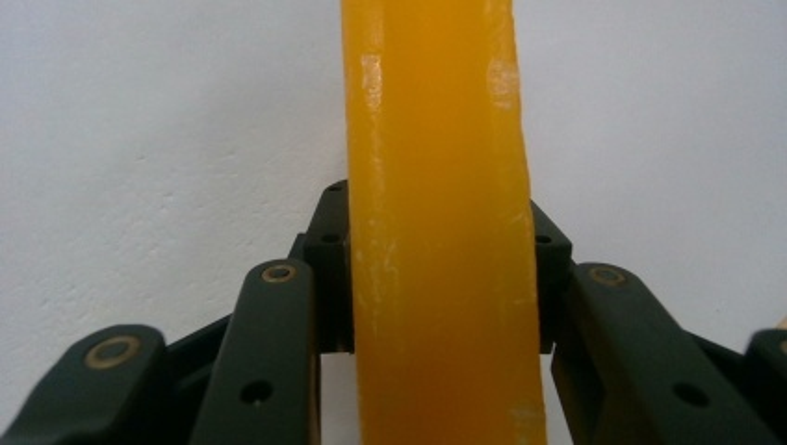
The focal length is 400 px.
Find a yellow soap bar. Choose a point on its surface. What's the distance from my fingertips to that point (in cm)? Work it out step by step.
Where the fingertips would meet: pixel (411, 205), depth: about 10.8 cm
Yellow soap bar: pixel (440, 221), depth: about 7.3 cm
Forward = object depth - fingertip depth = 7.3 - 10.8 = -3.5 cm
Right of the fingertips: about 0.4 cm
Down from the fingertips: about 0.4 cm
Total distance = sqrt(forward^2 + right^2 + down^2) = sqrt((-3.5)^2 + 0.4^2 + 0.4^2) = 3.5 cm
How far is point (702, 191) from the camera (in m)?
0.134
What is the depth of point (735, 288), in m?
0.132
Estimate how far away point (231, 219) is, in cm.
12.9
